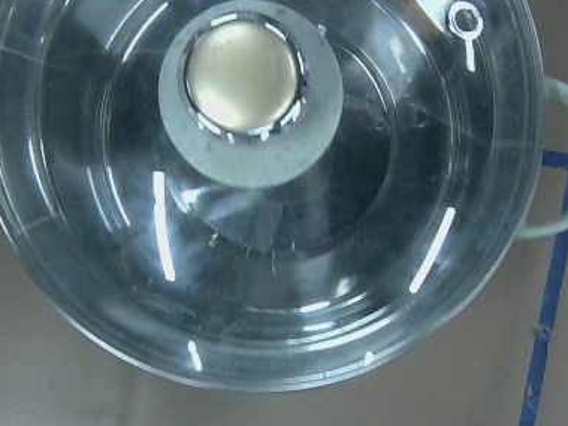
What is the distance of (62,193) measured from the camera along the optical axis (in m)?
0.315

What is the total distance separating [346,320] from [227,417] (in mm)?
155

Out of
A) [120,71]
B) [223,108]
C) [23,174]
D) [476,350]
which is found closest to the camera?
[223,108]

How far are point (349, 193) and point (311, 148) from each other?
11.3cm

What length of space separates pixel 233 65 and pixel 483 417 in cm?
28.9

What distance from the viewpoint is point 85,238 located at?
31.4 cm

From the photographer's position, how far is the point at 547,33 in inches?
17.11

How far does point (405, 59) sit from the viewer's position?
0.353 metres

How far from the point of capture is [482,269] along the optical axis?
0.972ft

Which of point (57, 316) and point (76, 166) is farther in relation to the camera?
point (57, 316)

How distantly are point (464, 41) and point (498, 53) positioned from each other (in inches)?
0.78

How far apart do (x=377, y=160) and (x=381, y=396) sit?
0.505 ft

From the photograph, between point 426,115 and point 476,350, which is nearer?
point 426,115

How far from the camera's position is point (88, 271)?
1.011 ft

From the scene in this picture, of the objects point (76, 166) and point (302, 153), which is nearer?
point (302, 153)

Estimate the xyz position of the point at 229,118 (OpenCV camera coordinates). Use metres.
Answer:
(-0.018, -0.032, 0.245)

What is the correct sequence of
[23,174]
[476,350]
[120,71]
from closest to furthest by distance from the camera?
[23,174] < [120,71] < [476,350]

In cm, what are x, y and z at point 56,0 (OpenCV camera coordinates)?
(-9.7, -9.0, 31.5)

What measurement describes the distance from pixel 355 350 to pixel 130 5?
7.45 inches

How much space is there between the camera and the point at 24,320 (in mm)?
446

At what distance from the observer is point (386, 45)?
0.357 meters

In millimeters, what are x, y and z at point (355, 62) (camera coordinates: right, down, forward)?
(37, -79, 370)

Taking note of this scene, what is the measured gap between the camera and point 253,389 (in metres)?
0.299
